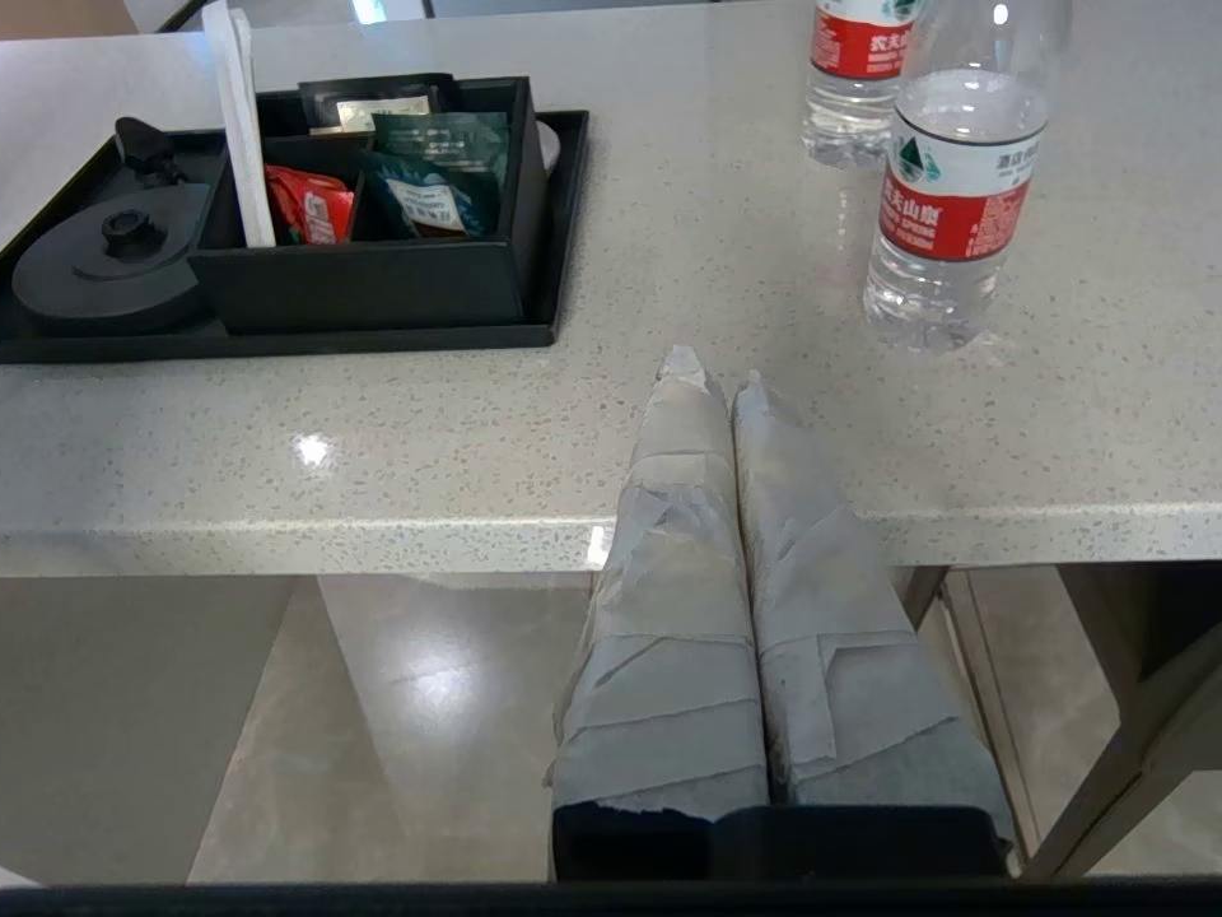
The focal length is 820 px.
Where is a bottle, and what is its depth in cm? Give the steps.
Pixel: (973, 99)
Endpoints: (888, 148), (1029, 184)
Size in the image = √((1029 - 888)² + (184 - 148)²) = 146 px
Physical size ≈ 6.2 cm
Depth = focal length · physical size / size in the image = 820 · 6.2 / 146 = 34.8 cm
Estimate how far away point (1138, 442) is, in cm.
37.1
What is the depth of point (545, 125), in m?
0.559
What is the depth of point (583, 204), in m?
0.519
